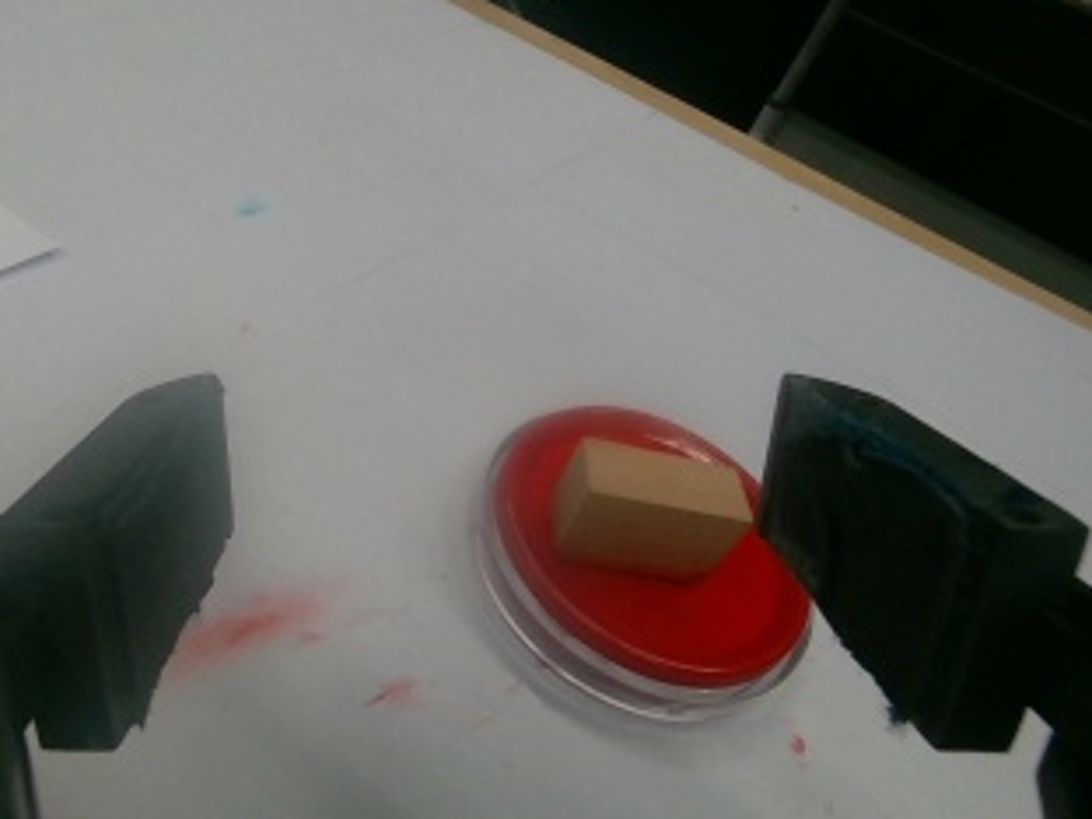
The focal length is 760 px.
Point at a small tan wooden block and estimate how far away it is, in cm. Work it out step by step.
Position in the image: (649, 505)
Opposite edges: (640, 572), (667, 453)
Span in pixels = √((667 - 640)² + (572 - 453)²) = 122 px
Actual span ≈ 2.6 cm
Depth = focal length · actual span / span in pixels = 760 · 2.6 / 122 = 16.2 cm
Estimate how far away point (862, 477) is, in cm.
8.0
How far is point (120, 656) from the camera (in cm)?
6.9
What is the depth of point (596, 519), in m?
0.152
